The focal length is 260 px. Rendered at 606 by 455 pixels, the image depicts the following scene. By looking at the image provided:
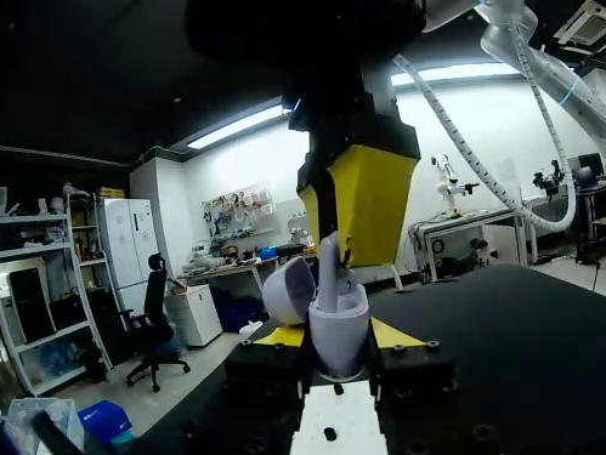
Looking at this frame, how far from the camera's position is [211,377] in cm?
38.4

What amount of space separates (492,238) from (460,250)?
523 mm

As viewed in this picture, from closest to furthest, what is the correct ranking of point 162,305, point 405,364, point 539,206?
point 405,364 → point 162,305 → point 539,206

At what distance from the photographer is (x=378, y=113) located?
77 millimetres

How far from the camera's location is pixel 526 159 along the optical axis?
2.287 meters

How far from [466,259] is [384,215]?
9.841ft

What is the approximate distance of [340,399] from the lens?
0.831 ft

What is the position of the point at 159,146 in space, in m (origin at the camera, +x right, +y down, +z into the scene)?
(-2.275, -1.224, 3.404)

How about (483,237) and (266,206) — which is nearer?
(483,237)

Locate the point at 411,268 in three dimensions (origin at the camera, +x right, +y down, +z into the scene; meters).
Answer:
(1.285, 0.505, 2.857)

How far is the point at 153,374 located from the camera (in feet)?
5.401

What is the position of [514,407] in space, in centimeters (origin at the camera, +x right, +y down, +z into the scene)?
(19.1, 17.8, 13.4)

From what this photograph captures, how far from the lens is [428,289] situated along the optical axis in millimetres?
564

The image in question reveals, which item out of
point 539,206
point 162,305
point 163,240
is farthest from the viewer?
point 163,240

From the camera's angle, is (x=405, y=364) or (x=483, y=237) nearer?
(x=405, y=364)

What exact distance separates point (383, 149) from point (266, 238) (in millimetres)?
3347

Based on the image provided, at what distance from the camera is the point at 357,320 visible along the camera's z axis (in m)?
0.083

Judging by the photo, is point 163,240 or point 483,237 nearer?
point 483,237

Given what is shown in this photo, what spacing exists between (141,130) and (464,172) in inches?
188.84

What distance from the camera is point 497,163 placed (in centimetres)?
234.8

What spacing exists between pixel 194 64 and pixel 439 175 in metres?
3.422

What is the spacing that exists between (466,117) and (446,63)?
761 mm

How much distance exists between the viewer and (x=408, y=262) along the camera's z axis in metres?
2.860
